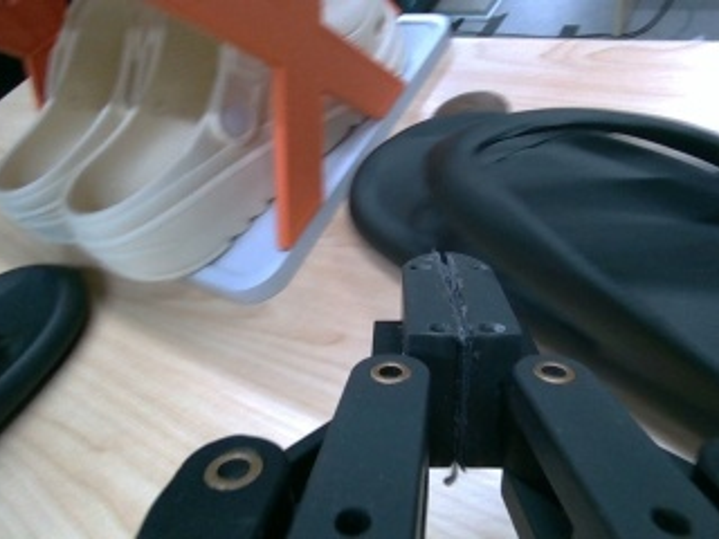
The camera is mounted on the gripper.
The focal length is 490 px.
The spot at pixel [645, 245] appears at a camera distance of 8 inches.
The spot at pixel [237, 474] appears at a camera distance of 2 inches.
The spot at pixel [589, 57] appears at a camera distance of 12 inches.
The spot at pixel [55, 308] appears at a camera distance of 11 inches.
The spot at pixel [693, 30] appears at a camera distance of 43 inches.
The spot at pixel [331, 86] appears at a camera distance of 10 inches.
